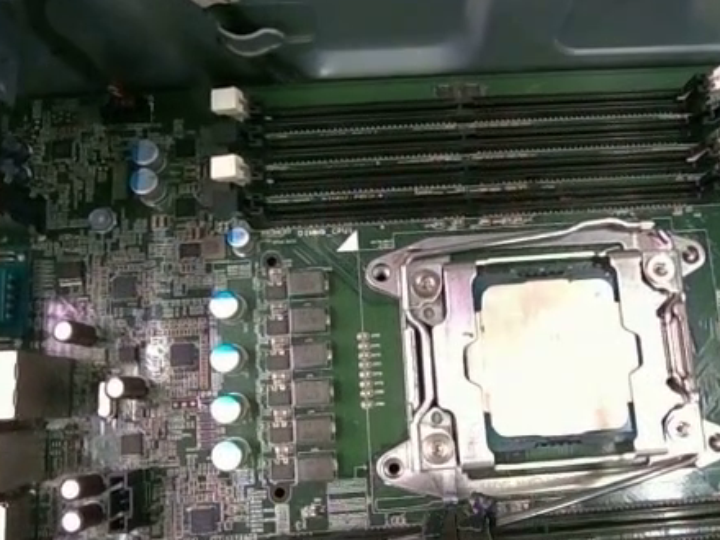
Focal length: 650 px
### Tell me the distance from the camera to the cpu at (549,360). [cm] Tell me briefly.
About 18.1 centimetres from the camera.

### Give me the range from the camera to the point at (43,395). [cm] Answer in a sentence.
It's roughly 18.0 centimetres from the lens.

### For the log: distance between the cpu at (549,360) and the point at (583,498), in cm? Tell me briefly.
4.0 centimetres or so.

### Is it more than 10 centimetres from the camera to the point at (149,442)? Write 1 for yes and 0 for no.
1

